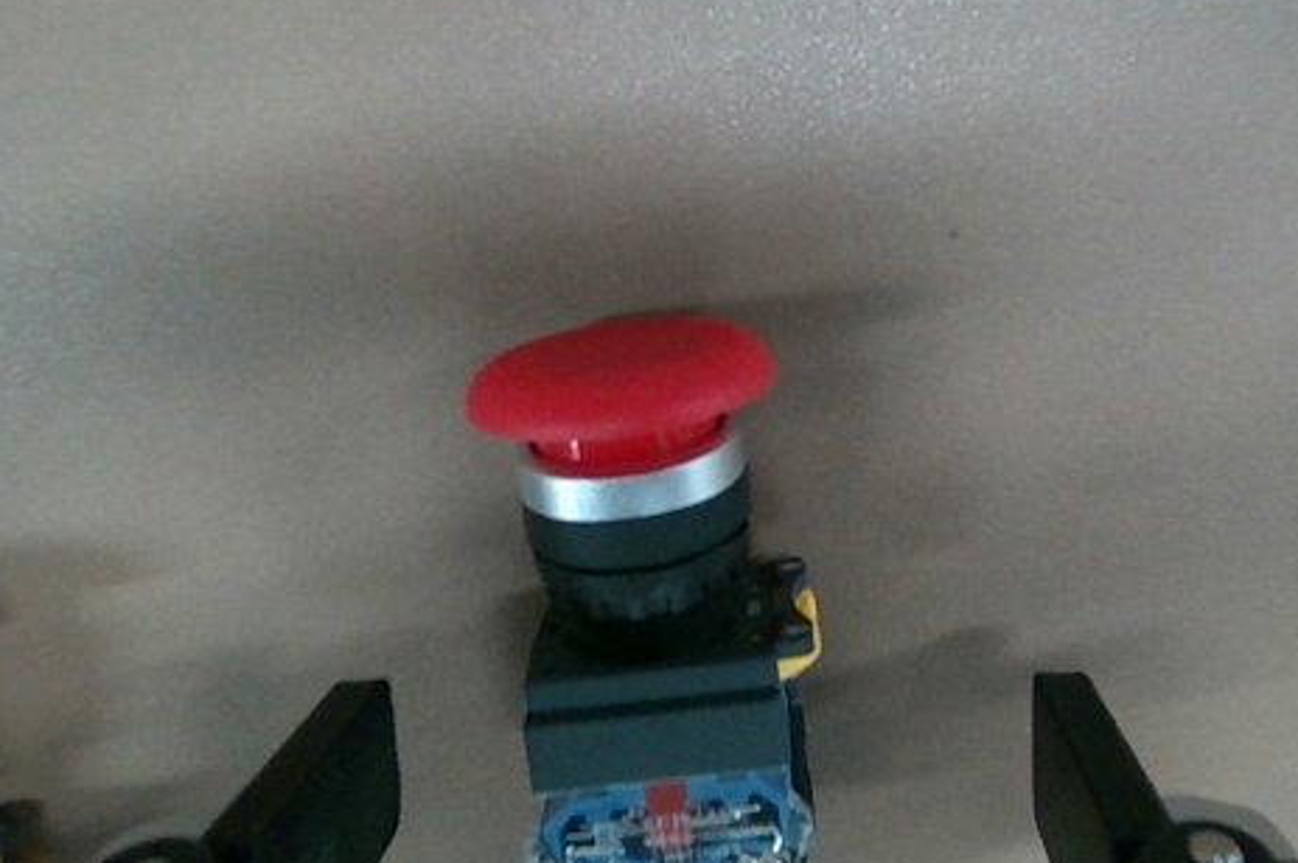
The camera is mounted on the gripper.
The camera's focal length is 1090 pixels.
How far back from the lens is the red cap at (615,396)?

13.7 centimetres or so.

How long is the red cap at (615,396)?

around 3.9 centimetres

